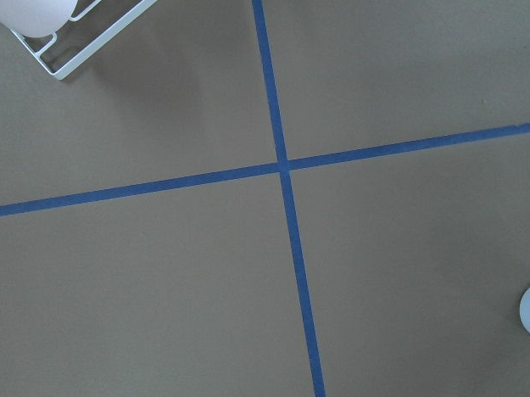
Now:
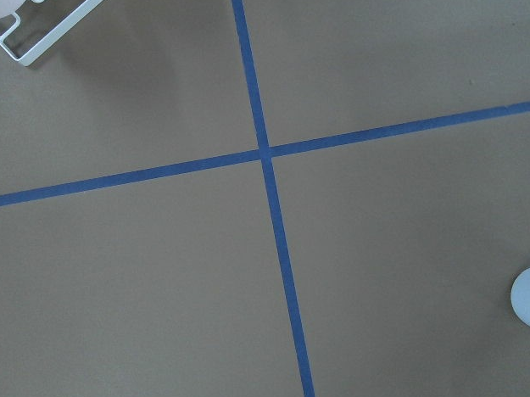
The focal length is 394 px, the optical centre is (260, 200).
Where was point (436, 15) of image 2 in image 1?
[450, 38]
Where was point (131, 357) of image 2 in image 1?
[151, 358]
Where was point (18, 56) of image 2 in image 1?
[53, 70]
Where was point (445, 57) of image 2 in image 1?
[458, 77]
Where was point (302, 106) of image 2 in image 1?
[319, 122]
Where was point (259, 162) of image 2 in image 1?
[277, 175]
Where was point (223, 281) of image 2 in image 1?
[240, 287]
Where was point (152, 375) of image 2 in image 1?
[170, 376]
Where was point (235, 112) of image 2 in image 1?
[255, 126]
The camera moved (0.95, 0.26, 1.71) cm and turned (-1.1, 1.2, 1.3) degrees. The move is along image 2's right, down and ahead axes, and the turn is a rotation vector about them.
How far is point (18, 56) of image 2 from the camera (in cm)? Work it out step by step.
Same point in image 1: (53, 70)
Lens distortion: small
Corrected for the turn = (53, 70) rotated by (1.1, -1.2, -1.3) degrees = (38, 65)
Parallax in x = 38 - 18 = 20 px
Pixels from centre = 38 - 260 = -222 px
Depth = (focal length * move right - pixels from centre * move ahead) / parallax = (394 * 0.95 - (-222) * 1.71) / 20 = (374.3 - (-379.62)) / 20 = 753.92 / 20 = 37.7 cm
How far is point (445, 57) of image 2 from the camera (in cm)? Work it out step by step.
Same point in image 1: (458, 77)
Lens distortion: small
Corrected for the turn = (458, 77) rotated by (1.1, -1.2, -1.3) degrees = (446, 66)
Parallax in y = 66 - 57 = 9 px, too small to triangulate
Estimated depth ~ 37.6 cm
